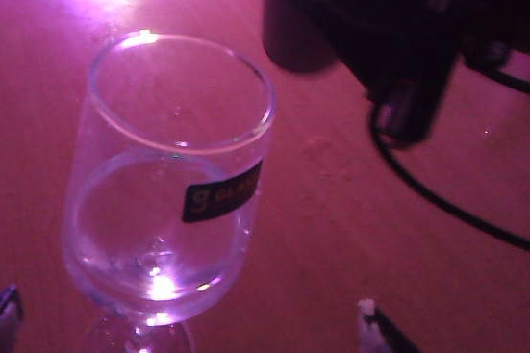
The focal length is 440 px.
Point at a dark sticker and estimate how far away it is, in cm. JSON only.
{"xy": [210, 200], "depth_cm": 12.5}
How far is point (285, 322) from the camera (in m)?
0.312
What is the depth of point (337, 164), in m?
0.438
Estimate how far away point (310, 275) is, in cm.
34.3
